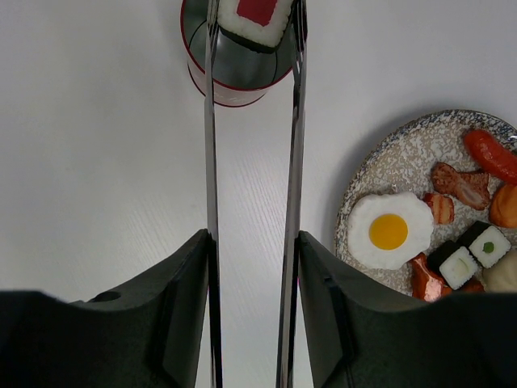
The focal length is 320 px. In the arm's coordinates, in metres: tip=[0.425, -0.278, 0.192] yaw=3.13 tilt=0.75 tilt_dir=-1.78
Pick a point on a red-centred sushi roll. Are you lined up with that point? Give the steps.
Red-centred sushi roll: at (248, 16)
Spot straight below the gripper: (225, 193)
Error right in the image ≈ 0.003 m
Error up in the image ≈ 0.119 m
Image right, in the arm's axes = (cos(yaw), sin(yaw)) = (cos(3.13), sin(3.13)) = (-1.000, 0.012)
Image up, in the arm's axes = (-sin(yaw), cos(yaw)) = (-0.012, -1.000)
Move = error right × image right + error up × image up = 0.003 × (-1.000, 0.012) + 0.119 × (-0.012, -1.000) = (-0.004, -0.119) m
Goal = tip + move = (0.425, -0.278) + (-0.004, -0.119) = (0.421, -0.397) m
Distance to move = √((-0.004)² + (-0.119)²) = 0.119 m
Lined up (within 0.02 m)? 0.119 ≥ 0.02, so no
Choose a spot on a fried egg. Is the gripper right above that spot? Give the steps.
Fried egg: at (390, 226)
Spot straight below the gripper: (225, 193)
Error right in the image ≈ 0.168 m
Error up in the image ≈ -0.032 m
Image right, in the arm's axes = (cos(yaw), sin(yaw)) = (cos(3.13), sin(3.13)) = (-1.000, 0.012)
Image up, in the arm's axes = (-sin(yaw), cos(yaw)) = (-0.012, -1.000)
Move = error right × image right + error up × image up = 0.168 × (-1.000, 0.012) + (-0.032) × (-0.012, -1.000) = (-0.168, 0.034) m
Goal = tip + move = (0.425, -0.278) + (-0.168, 0.034) = (0.257, -0.244) m
Distance to move = √((-0.168)² + 0.034²) = 0.171 m
Lined up (within 0.02 m)? 0.171 ≥ 0.02, so no
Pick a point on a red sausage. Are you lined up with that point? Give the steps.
Red sausage: at (485, 149)
Spot straight below the gripper: (225, 193)
Error right in the image ≈ 0.268 m
Error up in the image ≈ 0.049 m
Image right, in the arm's axes = (cos(yaw), sin(yaw)) = (cos(3.13), sin(3.13)) = (-1.000, 0.012)
Image up, in the arm's axes = (-sin(yaw), cos(yaw)) = (-0.012, -1.000)
Move = error right × image right + error up × image up = 0.268 × (-1.000, 0.012) + 0.049 × (-0.012, -1.000) = (-0.269, -0.046) m
Goal = tip + move = (0.425, -0.278) + (-0.269, -0.046) = (0.156, -0.324) m
Distance to move = √((-0.269)² + (-0.046)²) = 0.273 m
Lined up (within 0.02 m)? 0.273 ≥ 0.02, so no
